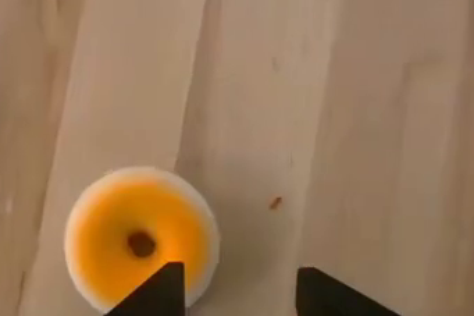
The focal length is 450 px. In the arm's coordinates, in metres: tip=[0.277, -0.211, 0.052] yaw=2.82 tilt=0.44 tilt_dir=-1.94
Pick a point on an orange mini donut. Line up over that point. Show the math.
Orange mini donut: pixel (142, 238)
Going straight down, the gripper lands at: (230, 275)
Error right in the image ≈ -0.031 m
Error up in the image ≈ 0.013 m
Image right, in the arm's axes = (cos(yaw), sin(yaw)) = (cos(2.82), sin(2.82)) = (-0.949, 0.316)
Image up, in the arm's axes = (-sin(yaw), cos(yaw)) = (-0.316, -0.949)
Move = error right · image right + error up · image up = -0.031 · (-0.949, 0.316) + 0.013 · (-0.316, -0.949) = (0.025, -0.022) m
Target = tip + move = (0.277, -0.211) + (0.025, -0.022) = (0.302, -0.233) m
Distance to move = √(0.025² + (-0.022)²) = 0.033 m
Lined up to begin with (within 0.02 m)? 0.033 ≥ 0.02, so no
